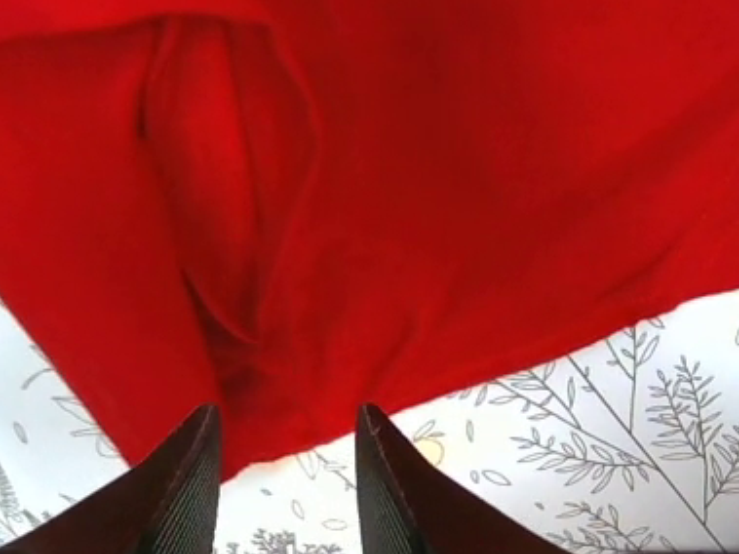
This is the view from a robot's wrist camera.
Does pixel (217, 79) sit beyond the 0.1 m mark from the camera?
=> yep
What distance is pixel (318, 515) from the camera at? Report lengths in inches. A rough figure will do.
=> 9 in
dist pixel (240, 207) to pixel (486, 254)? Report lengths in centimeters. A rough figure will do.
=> 6 cm
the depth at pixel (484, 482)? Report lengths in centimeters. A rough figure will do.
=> 22 cm
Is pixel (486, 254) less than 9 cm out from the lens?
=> nope
